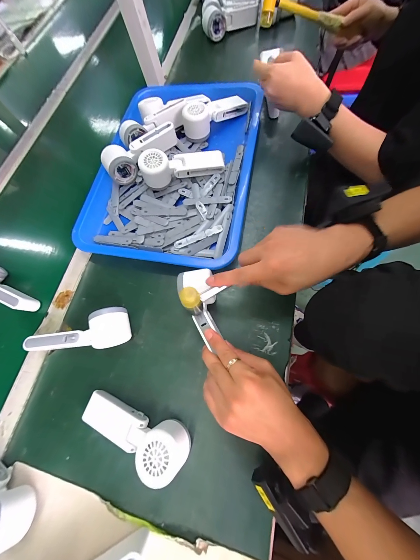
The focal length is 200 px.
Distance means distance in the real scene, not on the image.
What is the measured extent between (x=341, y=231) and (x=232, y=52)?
795 millimetres

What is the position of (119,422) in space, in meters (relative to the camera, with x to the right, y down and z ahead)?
(-0.129, 0.202, 0.279)

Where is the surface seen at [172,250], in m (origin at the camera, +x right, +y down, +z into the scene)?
(-0.070, -0.054, 0.365)

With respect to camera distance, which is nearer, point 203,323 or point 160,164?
point 203,323

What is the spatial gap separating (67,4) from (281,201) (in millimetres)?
1631

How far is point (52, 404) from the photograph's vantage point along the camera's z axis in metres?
0.326

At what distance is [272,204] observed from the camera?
39.9cm

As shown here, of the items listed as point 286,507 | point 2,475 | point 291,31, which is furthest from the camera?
point 291,31

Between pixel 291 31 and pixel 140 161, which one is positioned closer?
pixel 140 161

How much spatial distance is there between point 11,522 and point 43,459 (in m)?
0.061

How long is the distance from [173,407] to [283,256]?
0.276 meters

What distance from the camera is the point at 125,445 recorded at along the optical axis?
0.267 metres

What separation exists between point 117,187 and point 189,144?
0.641 ft

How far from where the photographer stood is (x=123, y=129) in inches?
17.27

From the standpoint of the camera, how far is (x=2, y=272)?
16.30 inches

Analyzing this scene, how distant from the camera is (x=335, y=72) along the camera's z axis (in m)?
0.945

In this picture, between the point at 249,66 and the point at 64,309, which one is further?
the point at 249,66

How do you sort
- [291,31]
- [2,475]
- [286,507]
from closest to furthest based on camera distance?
[286,507], [2,475], [291,31]

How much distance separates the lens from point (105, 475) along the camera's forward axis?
0.289 m

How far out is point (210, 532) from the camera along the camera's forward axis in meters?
0.258

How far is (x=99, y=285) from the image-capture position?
38.4 centimetres

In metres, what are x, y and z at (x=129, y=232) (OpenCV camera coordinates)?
(-0.162, -0.096, 0.399)

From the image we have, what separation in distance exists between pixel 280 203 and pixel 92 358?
45.4cm
